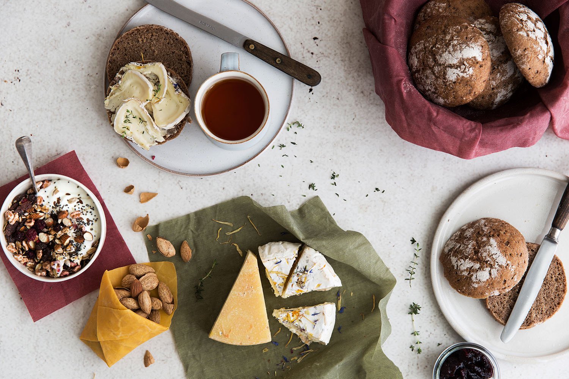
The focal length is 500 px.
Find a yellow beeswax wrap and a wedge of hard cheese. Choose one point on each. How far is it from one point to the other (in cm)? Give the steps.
Yellow beeswax wrap: pixel (123, 321), depth ≈ 54.9 cm
Wedge of hard cheese: pixel (243, 310), depth ≈ 57.7 cm
Gap in the image plane ≈ 13.0 cm
Depth gap = 57.7 - 54.9 = 2.8 cm
Straight-line distance = √(gap in the image plane² + depth gap²) = √(13.0² + 2.8²) = 13.3 cm
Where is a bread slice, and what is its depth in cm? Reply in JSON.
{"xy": [151, 50], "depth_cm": 55.6}
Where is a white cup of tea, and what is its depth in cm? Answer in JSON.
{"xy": [231, 106], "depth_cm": 54.9}
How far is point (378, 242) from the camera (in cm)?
59.9
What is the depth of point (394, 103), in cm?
52.5
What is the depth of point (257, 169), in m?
0.589
